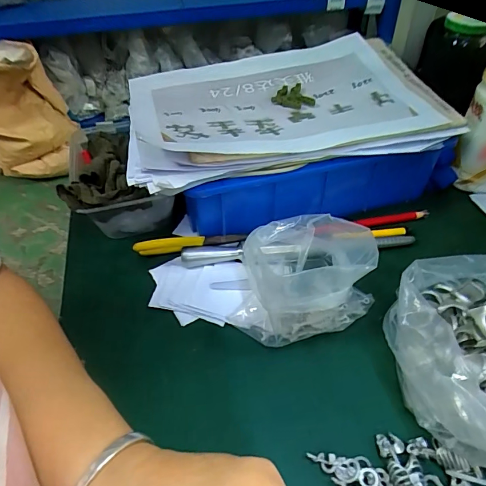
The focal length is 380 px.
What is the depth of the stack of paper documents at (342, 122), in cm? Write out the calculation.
Endpoints: (126, 175), (464, 118)
Actual span ~ 36.0 cm
Span in pixels = sqrt((464 - 126)**2 + (175 - 118)**2) = 343 px
Depth = focal length * actual span / span in pixels = 380 * 36.0 / 343 = 39.9 cm
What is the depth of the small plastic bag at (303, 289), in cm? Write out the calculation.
Endpoints: (243, 261), (378, 261)
Actual span ~ 11.4 cm
Span in pixels = 378 - 243 = 135 px
Depth = focal length * actual span / span in pixels = 380 * 11.4 / 135 = 32.1 cm
